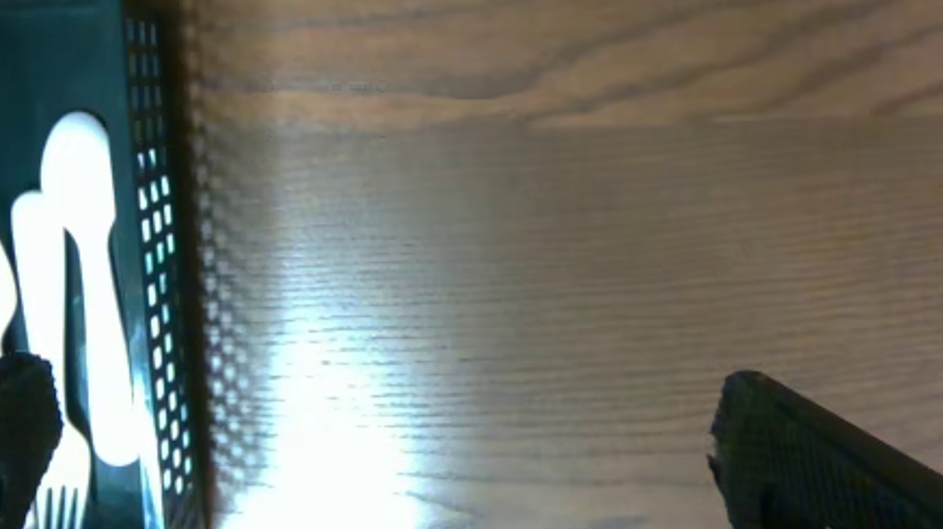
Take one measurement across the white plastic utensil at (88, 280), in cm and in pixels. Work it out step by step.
Actual size ≈ 15.7 cm
Endpoints: (69, 113), (109, 463)
Size in the image = √((109 − 69)² + (463 − 113)²) = 352 px
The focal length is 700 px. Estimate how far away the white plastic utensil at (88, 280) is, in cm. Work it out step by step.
Depth = focal length × actual size / size in the image = 700 × 15.7 / 352 = 31.2 cm
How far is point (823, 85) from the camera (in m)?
0.292
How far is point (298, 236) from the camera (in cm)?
31.1
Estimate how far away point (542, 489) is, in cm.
32.0
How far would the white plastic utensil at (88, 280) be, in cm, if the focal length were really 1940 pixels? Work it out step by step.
Depth = focal length × actual size / size in the image = 1940 × 15.7 / 352 = 86.5 cm
